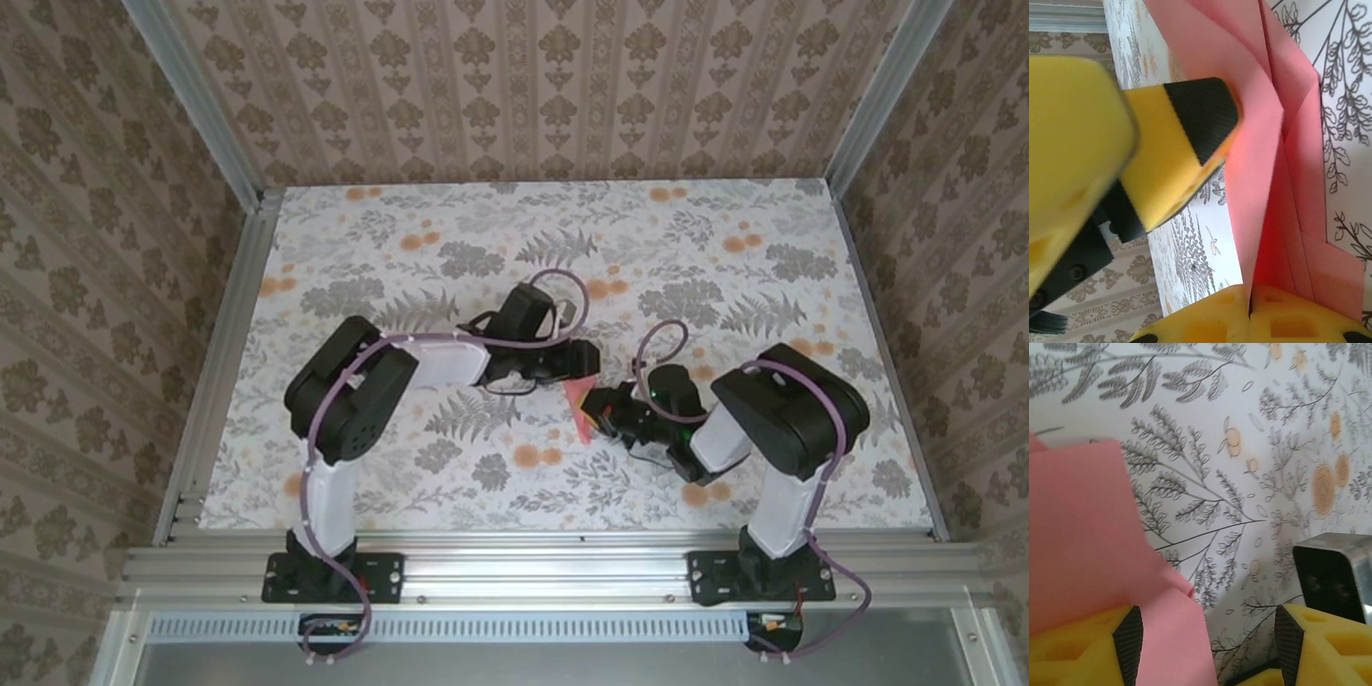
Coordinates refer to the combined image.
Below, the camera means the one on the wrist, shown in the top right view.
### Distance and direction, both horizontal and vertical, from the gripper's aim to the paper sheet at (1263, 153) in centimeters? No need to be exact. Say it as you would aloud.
right by zero centimetres / up by five centimetres

